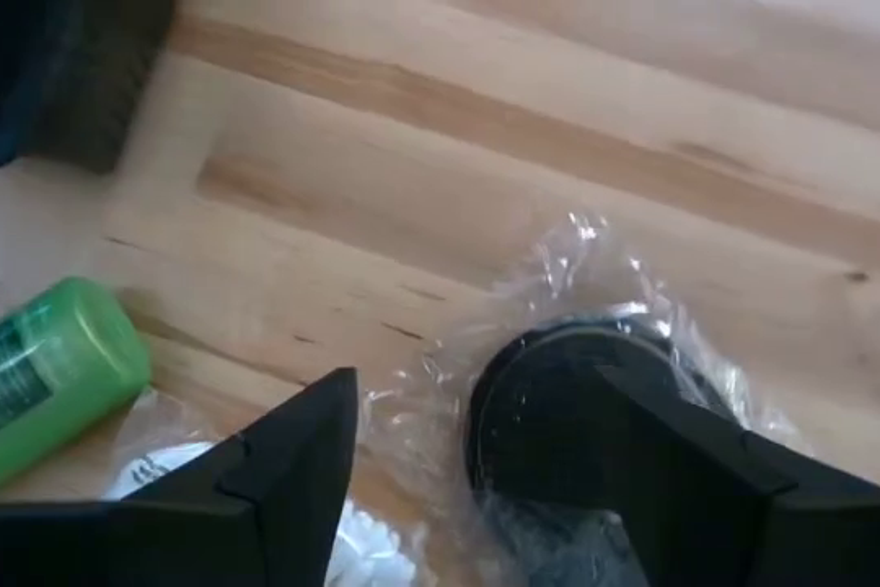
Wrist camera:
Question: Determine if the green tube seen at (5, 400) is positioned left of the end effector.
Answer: yes

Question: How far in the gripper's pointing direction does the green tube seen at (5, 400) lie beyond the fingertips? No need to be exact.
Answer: ~2 centimetres

